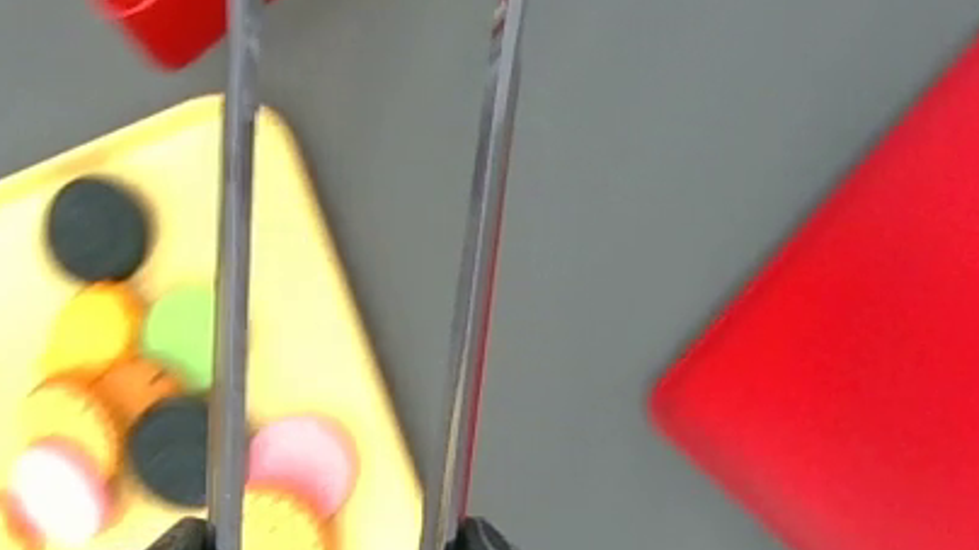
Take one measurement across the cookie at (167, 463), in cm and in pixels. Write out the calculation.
True span ≈ 4.2 cm
Edges: (167, 398), (167, 502)
Span in the image = 502 − 398 = 104 px
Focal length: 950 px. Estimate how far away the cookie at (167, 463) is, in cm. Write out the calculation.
Depth = focal length × true span ÷ span in the image = 950 × 4.2 ÷ 104 = 38.4 cm
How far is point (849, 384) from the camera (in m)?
0.363
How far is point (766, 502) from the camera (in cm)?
36.4
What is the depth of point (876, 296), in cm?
36.3
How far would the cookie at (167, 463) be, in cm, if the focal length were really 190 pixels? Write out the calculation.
Depth = focal length × true span ÷ span in the image = 190 × 4.2 ÷ 104 = 7.7 cm
